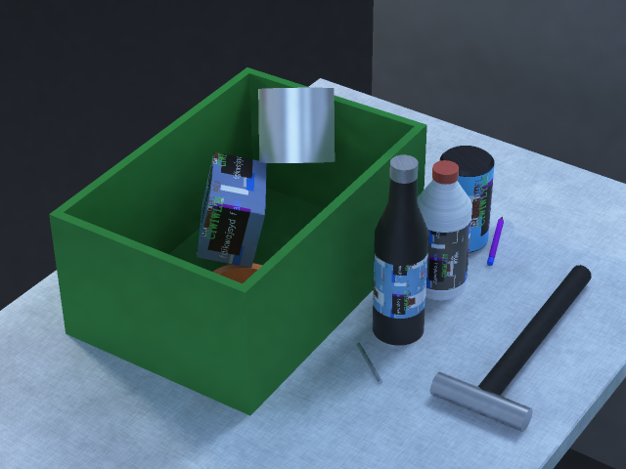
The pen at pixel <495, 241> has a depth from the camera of 6.0 feet.
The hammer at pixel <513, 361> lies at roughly 5.3 feet from the camera.
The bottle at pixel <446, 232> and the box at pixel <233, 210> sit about 0.8 feet from each other.
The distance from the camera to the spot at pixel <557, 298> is 5.6 feet.
